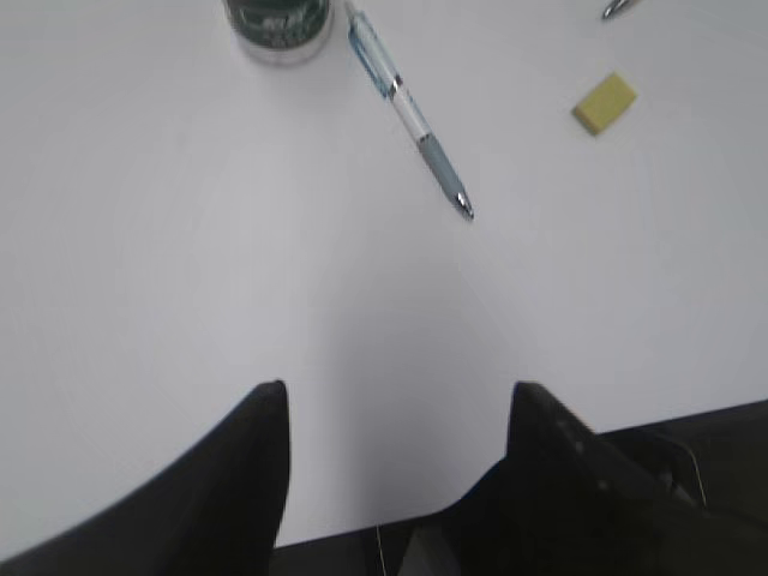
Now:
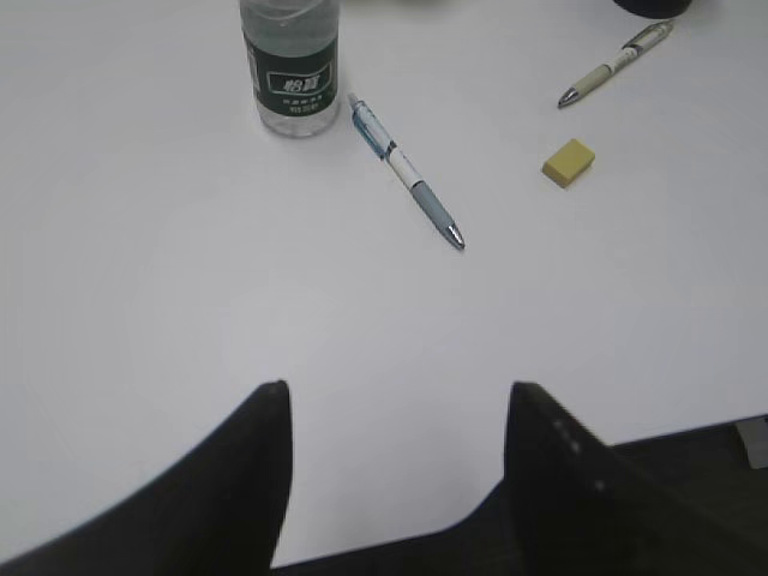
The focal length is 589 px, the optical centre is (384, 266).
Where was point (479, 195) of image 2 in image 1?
[495, 146]
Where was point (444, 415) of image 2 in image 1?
[440, 405]
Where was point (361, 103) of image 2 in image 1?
[361, 17]
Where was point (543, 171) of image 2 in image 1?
[571, 113]
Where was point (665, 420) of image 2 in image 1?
[659, 409]
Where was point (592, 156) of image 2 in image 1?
[634, 96]
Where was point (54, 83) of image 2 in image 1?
out of view
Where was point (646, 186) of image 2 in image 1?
[689, 134]
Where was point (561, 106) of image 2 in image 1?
[605, 17]
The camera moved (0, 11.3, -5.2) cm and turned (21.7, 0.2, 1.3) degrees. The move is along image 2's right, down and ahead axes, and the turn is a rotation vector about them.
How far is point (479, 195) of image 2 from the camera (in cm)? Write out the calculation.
In image 1: (495, 146)
Lens distortion: small
With the camera's turn undone = (495, 146) rotated by (-21.7, -0.2, -1.3) degrees = (492, 369)
Shift in y = 369 - 195 = 174 px
Pixels from centre = 369 - 266 = 103 px
Depth = (focal length * move down - pixels from centre * move ahead) / shift = (589 * 11.3 - 103 * (-5.2)) / 174 = (6655.7 - (-535.6)) / 174 = 7191.3 / 174 = 41.3 cm
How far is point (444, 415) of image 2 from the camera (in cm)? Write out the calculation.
In image 1: (440, 405)
Lens distortion: small
With the camera's turn undone = (440, 405) rotated by (-21.7, -0.2, -1.3) degrees = (455, 676)
Shift in y = 676 - 415 = 261 px
Pixels from centre = 676 - 266 = 410 px
Depth = (focal length * move down - pixels from centre * move ahead) / shift = (589 * 11.3 - 410 * (-5.2)) / 261 = (6655.7 - (-2132)) / 261 = 8787.7 / 261 = 33.7 cm
